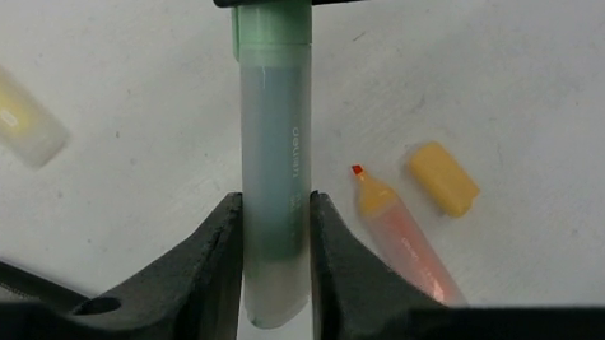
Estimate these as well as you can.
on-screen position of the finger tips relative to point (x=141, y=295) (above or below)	above
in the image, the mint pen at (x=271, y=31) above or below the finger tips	above
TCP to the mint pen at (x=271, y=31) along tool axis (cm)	2
